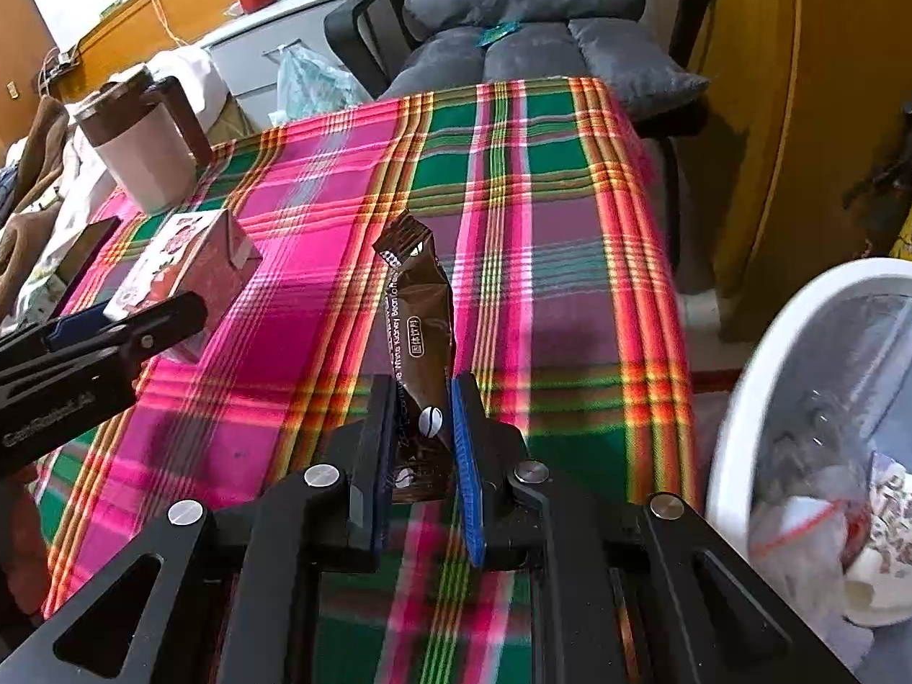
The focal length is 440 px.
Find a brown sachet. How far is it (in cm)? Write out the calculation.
Location: (417, 313)
Opposite edges: (391, 357), (453, 353)
Size in the image = √((453 - 391)² + (357 - 353)²) = 62 px
Actual size ≈ 1.7 cm
Depth = focal length × actual size / size in the image = 440 × 1.7 / 62 = 12.1 cm
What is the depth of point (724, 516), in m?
0.10
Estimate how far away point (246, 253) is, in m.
0.21
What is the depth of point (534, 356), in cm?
17.3
